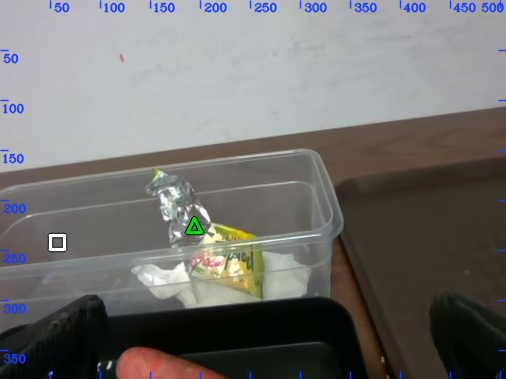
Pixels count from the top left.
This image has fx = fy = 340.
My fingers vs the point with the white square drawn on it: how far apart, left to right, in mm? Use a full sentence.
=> Lining my fingers up with the point with the white square drawn on it takes a sideways move of 233 millimetres to the left.
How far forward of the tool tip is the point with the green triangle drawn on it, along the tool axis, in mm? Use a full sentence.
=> Along the gripper's pointing direction, the point with the green triangle drawn on it lies ahead of the fingertips by 199 millimetres.
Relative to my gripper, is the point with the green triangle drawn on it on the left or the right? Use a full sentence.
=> Relative to the gripper, the point with the green triangle drawn on it is on the left.
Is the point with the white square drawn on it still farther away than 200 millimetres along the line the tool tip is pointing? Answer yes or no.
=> Yes
